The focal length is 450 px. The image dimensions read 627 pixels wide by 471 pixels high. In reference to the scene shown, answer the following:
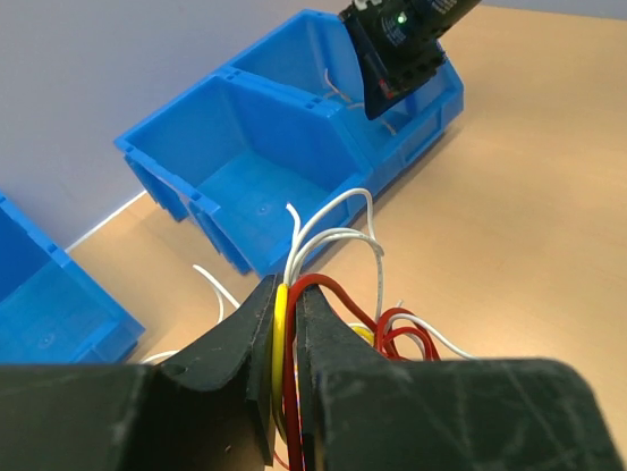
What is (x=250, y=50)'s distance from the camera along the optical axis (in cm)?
54.0

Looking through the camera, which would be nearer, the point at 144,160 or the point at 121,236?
the point at 144,160

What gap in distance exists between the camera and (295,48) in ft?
1.876

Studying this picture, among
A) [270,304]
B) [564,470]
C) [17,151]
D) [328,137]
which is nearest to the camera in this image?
[564,470]

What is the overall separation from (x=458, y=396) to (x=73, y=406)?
3.0cm

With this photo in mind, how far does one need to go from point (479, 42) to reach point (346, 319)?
64.3 centimetres

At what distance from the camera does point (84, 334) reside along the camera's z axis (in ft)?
1.491

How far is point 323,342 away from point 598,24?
692mm

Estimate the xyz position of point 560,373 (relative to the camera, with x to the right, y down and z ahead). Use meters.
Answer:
(0.019, 0.011, 0.034)

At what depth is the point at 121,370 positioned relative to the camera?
1.68 inches

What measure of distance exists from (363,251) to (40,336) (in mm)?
356

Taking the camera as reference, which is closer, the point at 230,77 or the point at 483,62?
the point at 230,77

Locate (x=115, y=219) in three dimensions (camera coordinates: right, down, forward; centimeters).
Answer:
(-26.0, -2.1, 57.6)

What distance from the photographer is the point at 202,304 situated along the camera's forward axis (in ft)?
1.462

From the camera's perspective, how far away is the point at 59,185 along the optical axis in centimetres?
52.8

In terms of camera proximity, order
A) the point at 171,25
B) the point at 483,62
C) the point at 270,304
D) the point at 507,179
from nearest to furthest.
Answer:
the point at 270,304
the point at 507,179
the point at 171,25
the point at 483,62

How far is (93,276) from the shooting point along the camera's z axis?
20.28 inches

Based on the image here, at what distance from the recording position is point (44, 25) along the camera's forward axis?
1.481ft

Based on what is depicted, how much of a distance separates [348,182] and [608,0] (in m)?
0.485

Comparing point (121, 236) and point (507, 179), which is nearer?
point (507, 179)

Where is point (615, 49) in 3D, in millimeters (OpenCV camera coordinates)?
(371, -229, 544)

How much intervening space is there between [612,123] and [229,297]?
435 millimetres

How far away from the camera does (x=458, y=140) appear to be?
0.506m
